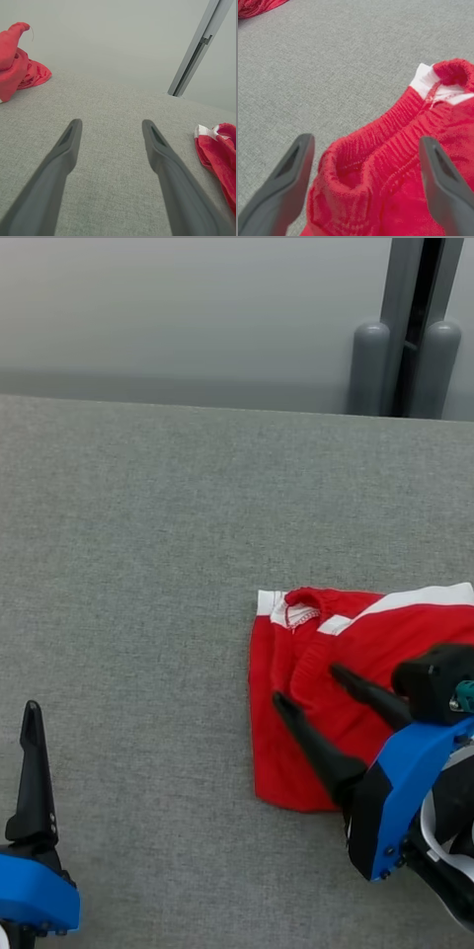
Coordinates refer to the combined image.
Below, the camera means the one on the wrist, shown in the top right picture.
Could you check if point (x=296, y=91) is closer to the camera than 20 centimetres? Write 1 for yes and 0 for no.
0
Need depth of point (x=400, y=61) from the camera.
23.1 centimetres
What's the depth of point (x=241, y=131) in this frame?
22.7 centimetres
